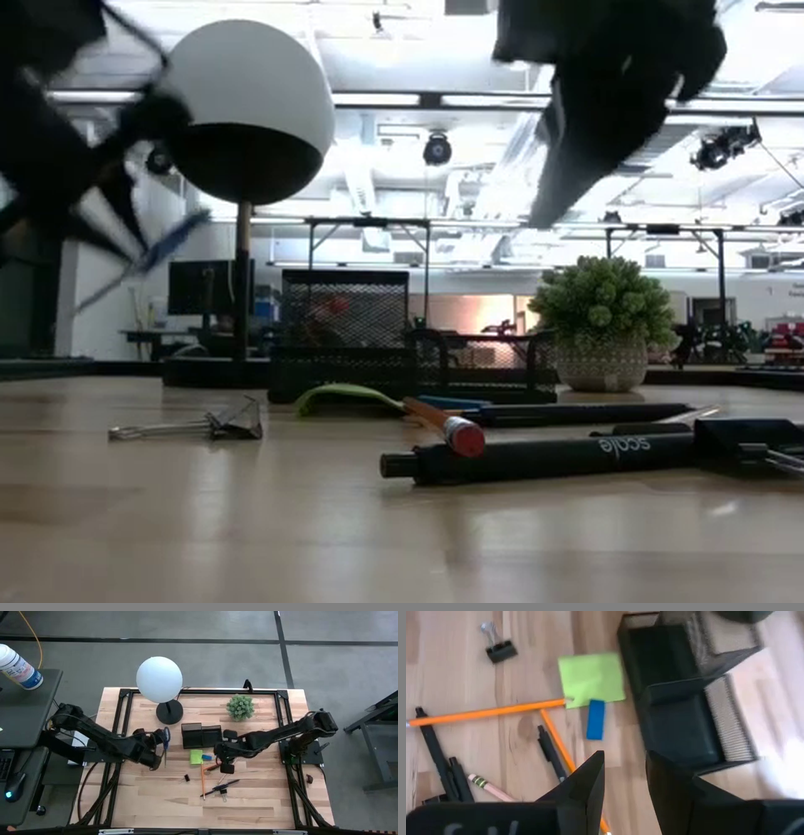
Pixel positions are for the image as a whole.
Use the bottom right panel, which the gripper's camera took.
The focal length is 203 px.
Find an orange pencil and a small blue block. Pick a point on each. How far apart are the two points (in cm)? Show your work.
Orange pencil: at (487, 712), depth ≈ 22.4 cm
Small blue block: at (596, 719), depth ≈ 24.5 cm
Difference across the image ≈ 12.1 cm
Depth difference = 24.5 - 22.4 = 2.1 cm
Straight-line distance = √(difference across the image² + depth difference²) = √(12.1² + 2.1²) = 12.3 cm
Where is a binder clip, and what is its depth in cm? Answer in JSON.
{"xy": [499, 648], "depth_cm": 24.5}
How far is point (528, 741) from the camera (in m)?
0.235
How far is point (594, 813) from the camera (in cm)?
7.0
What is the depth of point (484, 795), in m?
0.216
